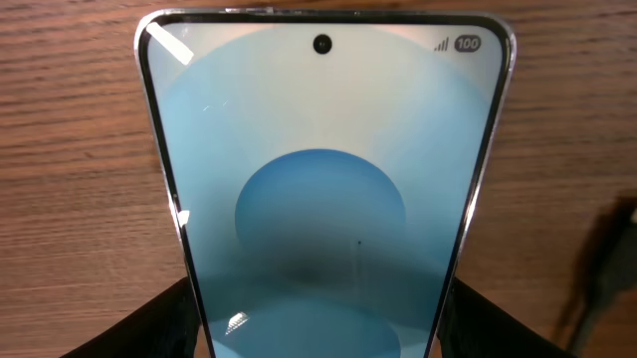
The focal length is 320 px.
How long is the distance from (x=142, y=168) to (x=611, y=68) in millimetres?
133

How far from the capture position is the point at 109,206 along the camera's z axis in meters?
0.105

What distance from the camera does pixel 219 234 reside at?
77mm

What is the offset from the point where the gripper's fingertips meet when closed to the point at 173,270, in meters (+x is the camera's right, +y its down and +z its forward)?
(-0.052, -0.001, 0.021)

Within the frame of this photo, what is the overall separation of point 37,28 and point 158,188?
0.166 ft

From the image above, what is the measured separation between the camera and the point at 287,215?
7.4 cm

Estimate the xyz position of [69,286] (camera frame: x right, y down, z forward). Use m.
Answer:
(-0.095, 0.041, 0.121)

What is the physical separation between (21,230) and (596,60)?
0.182 meters

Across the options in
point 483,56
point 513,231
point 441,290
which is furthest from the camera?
point 513,231

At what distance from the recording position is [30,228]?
0.361 feet

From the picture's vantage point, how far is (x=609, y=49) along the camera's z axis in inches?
3.15

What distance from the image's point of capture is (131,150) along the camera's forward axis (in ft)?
0.315

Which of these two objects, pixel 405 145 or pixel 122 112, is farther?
pixel 122 112

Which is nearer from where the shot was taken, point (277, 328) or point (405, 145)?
point (405, 145)

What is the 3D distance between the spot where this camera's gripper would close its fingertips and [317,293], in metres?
0.011

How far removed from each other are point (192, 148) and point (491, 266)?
0.103 meters

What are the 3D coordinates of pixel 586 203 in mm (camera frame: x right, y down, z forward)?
(83, 7, 99)

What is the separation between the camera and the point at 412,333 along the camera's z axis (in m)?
0.091

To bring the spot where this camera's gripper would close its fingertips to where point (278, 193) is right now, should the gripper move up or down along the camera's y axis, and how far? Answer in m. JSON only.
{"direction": "up", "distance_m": 0.031}

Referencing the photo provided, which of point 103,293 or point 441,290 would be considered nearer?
point 441,290

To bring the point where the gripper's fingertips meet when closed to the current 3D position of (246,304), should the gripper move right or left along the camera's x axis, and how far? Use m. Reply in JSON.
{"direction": "left", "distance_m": 0.019}

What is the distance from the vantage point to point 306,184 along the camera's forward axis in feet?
0.233

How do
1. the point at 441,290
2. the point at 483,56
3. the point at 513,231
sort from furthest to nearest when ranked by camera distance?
the point at 513,231 > the point at 441,290 > the point at 483,56

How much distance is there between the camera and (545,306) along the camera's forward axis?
0.389ft

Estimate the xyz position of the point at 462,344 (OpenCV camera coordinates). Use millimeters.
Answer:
(35, 40, 78)

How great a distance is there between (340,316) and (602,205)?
88mm

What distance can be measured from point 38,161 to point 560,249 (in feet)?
0.559
